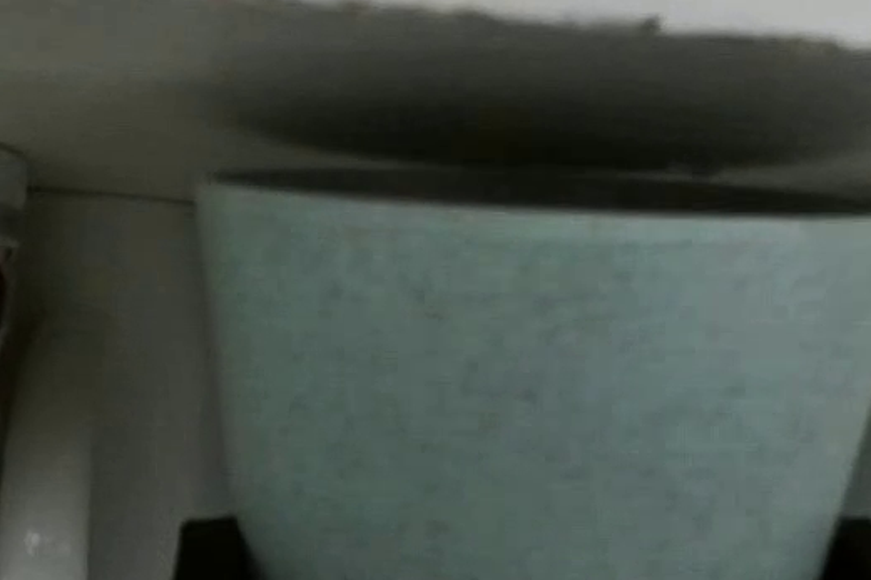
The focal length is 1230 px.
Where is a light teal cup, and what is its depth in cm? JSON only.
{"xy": [547, 365], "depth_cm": 11.6}
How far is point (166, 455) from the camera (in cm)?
27.3
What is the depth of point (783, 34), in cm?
10.7
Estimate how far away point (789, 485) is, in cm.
12.8
